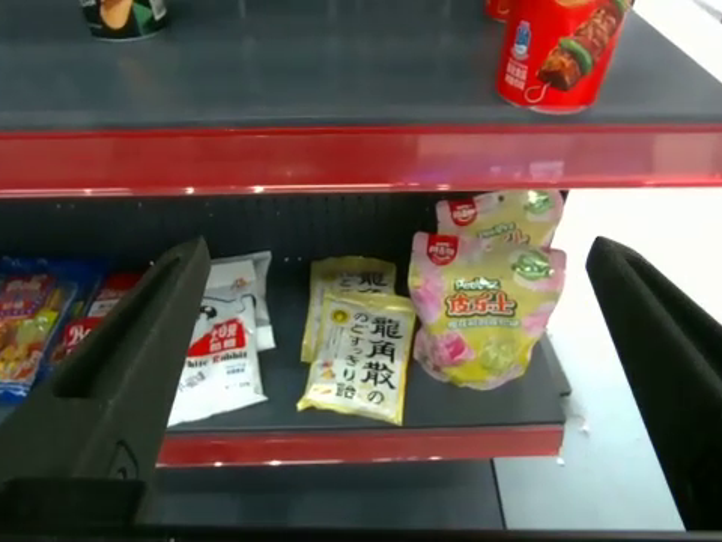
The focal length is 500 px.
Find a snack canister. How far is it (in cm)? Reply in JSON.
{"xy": [561, 35], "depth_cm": 27.4}
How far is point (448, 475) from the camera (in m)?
0.987
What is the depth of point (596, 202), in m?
1.727
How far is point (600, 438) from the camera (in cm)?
115.5
